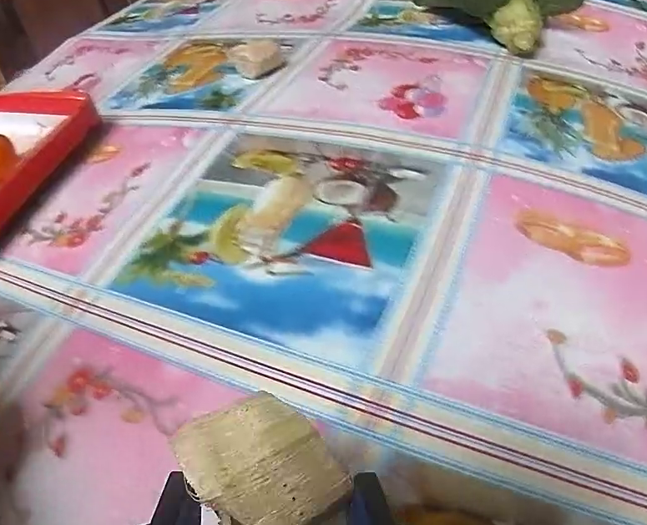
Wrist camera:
> Please compare pixel <363, 371> and pixel <70, 18> and say which is nearer to the camera.
Pixel <363, 371>
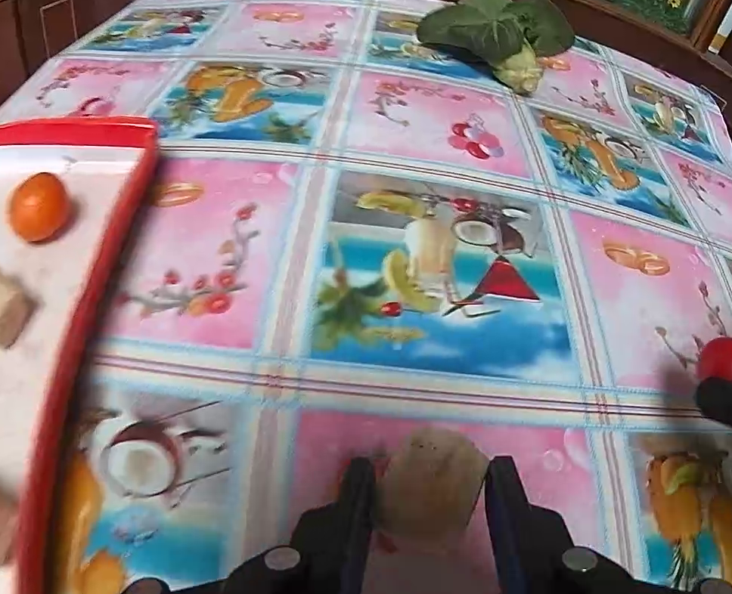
> Please compare pixel <721, 247> and pixel <100, 429> and say which is nearer to the camera.
Pixel <100, 429>
